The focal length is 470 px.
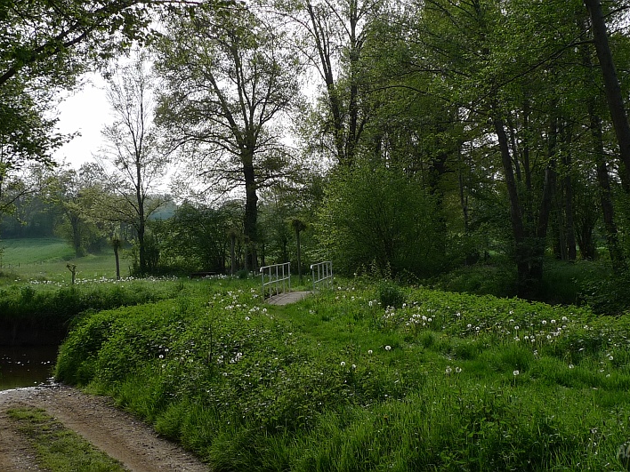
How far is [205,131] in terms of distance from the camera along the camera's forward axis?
26439 mm

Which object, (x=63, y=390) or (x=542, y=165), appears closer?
(x=63, y=390)

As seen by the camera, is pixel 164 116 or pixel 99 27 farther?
pixel 164 116

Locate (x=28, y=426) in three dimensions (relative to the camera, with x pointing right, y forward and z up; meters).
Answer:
(-4.32, 7.13, -2.87)

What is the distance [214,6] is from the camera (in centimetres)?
715

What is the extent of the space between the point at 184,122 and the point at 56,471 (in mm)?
22609

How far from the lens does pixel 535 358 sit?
6516 millimetres

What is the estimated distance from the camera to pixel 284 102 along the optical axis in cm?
2683

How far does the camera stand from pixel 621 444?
3358 millimetres

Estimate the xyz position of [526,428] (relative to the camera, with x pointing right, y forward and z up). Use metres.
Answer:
(1.74, 3.85, -1.59)

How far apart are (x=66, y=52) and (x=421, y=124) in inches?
566

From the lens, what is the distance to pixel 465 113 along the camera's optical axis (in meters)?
23.1

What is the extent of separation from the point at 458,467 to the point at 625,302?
974 cm

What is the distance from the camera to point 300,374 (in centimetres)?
610

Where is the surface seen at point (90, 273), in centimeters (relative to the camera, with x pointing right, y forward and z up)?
(-1556, 3268, -259)

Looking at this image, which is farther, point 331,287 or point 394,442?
point 331,287

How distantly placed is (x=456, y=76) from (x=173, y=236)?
2086 centimetres

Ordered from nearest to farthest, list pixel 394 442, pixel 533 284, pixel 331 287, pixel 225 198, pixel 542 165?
pixel 394 442 → pixel 331 287 → pixel 533 284 → pixel 542 165 → pixel 225 198

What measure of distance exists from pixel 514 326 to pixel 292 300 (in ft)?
23.5

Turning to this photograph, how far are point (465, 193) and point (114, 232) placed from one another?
2527 centimetres

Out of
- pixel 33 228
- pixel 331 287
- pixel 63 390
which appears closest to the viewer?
pixel 63 390

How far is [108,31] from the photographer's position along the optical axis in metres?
8.22

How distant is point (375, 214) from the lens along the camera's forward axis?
18248 mm
